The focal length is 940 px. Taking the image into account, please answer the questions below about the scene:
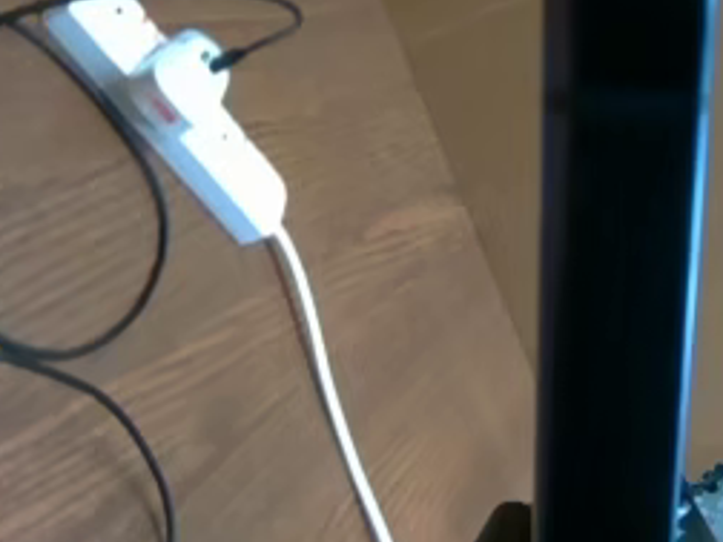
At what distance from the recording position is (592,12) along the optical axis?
54 millimetres

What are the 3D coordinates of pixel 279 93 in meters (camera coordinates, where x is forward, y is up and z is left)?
(0.804, 0.149, 0.065)

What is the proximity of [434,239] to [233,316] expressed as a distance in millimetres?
348

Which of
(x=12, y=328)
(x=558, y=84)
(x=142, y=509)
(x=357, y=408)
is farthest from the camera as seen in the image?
(x=357, y=408)

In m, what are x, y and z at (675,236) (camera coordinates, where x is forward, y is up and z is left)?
(0.057, 0.002, -0.020)

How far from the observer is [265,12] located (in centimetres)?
82.8

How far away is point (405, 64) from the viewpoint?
41.08 inches

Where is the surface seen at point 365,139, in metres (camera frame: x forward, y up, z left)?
(0.911, 0.127, -0.007)

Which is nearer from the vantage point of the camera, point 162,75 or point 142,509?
point 142,509

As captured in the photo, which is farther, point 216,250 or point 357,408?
point 357,408

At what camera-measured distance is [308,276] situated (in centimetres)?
76.0

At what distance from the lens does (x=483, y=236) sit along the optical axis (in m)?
1.079

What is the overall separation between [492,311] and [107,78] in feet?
1.787

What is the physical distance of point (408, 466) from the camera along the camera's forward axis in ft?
2.621

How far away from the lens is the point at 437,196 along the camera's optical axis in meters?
1.012

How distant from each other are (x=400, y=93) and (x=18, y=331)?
576 millimetres

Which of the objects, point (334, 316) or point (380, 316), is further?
point (380, 316)

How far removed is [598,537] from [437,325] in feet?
2.826

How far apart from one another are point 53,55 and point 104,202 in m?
0.093

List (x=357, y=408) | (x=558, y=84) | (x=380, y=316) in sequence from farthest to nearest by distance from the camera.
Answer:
(x=380, y=316) > (x=357, y=408) > (x=558, y=84)

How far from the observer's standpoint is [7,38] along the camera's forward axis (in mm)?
577

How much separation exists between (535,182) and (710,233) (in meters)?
0.203

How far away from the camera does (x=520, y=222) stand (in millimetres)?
1055
